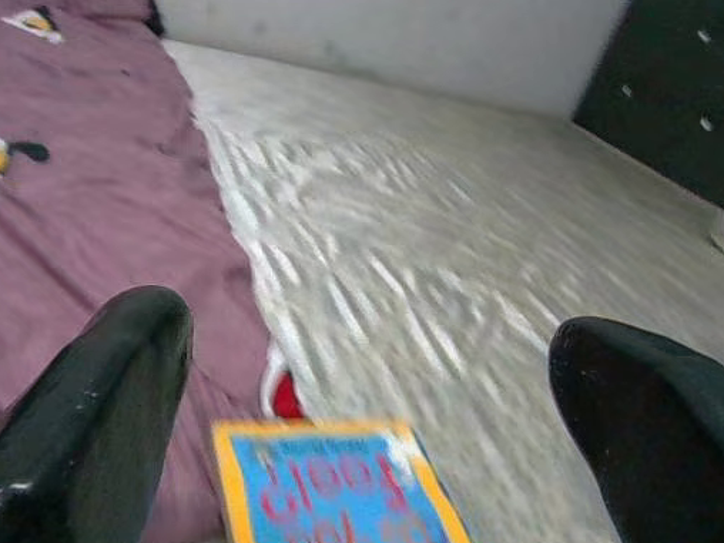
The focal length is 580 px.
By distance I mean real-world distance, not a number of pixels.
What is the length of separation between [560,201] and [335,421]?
801mm

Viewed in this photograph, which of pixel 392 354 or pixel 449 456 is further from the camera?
pixel 392 354

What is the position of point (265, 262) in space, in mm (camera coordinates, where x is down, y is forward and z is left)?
(-9, 616, 104)

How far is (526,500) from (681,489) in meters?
0.409

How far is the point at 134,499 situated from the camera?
0.074m

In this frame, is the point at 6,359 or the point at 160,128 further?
the point at 160,128

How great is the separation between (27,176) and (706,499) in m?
0.643

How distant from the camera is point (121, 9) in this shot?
110.1 cm

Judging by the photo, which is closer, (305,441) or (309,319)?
(305,441)

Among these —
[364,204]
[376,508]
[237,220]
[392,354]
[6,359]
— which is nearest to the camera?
[6,359]

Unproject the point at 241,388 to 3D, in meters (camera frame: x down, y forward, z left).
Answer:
(0.083, 0.410, 0.087)

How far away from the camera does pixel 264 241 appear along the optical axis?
2.142 ft

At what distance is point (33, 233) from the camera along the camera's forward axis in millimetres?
492

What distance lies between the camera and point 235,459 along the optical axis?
35.5cm

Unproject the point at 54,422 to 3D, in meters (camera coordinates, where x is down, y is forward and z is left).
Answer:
(0.016, 0.059, 0.032)

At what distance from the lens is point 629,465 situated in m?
0.080

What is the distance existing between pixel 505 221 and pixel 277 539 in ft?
2.290

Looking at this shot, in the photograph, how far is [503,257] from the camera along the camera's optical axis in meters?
0.804

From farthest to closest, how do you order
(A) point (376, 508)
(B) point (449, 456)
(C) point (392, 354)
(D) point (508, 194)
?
1. (D) point (508, 194)
2. (C) point (392, 354)
3. (B) point (449, 456)
4. (A) point (376, 508)

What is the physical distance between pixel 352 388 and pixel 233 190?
0.358 m

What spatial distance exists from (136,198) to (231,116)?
421 mm

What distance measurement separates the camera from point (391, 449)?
421mm

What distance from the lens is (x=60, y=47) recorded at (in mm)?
886
